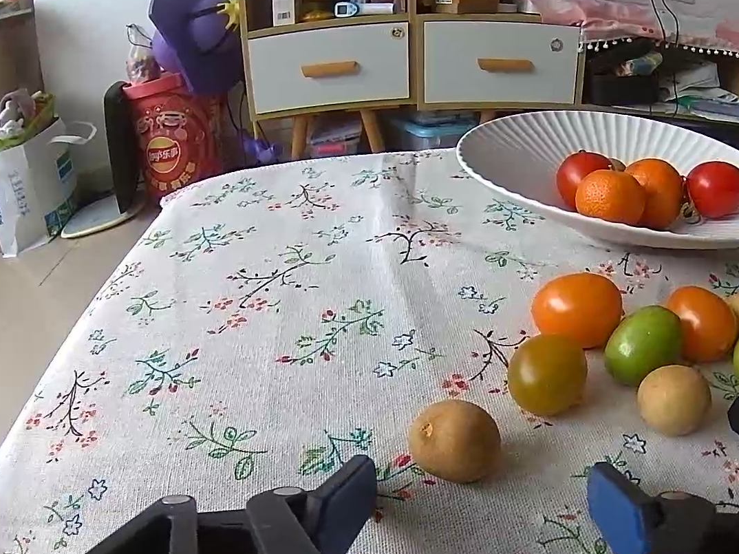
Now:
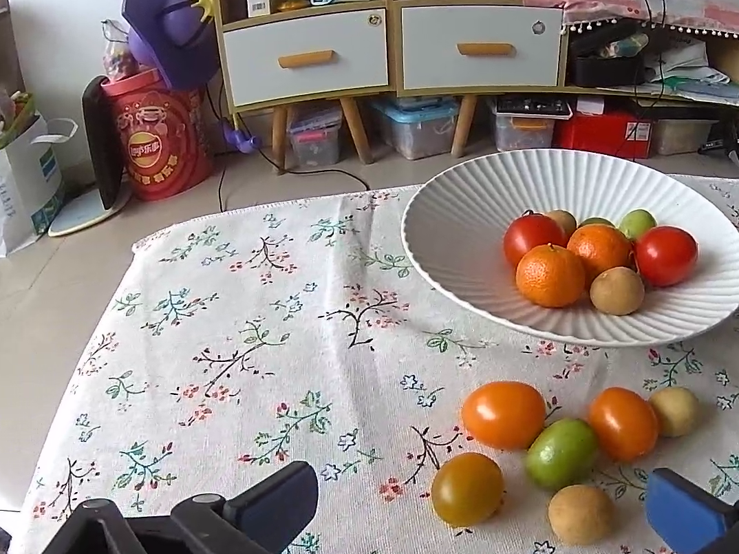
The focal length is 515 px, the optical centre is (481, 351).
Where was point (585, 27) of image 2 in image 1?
[601, 45]
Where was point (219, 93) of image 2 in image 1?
[240, 102]
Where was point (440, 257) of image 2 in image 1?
[497, 180]
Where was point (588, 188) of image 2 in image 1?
[632, 142]
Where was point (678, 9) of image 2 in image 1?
[691, 29]
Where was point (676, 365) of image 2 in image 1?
[736, 288]
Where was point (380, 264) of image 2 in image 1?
[427, 203]
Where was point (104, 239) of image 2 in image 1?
[118, 241]
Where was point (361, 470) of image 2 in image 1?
[420, 366]
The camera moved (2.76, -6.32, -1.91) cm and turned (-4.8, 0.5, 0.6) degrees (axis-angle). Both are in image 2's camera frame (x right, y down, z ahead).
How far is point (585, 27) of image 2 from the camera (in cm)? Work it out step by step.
Match in image 1: (601, 45)
Lens distortion: too large to triangulate
Depth ≈ 97.2 cm
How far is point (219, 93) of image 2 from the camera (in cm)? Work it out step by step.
Match in image 1: (240, 102)
Lens distortion: too large to triangulate
Depth ≈ 106.8 cm
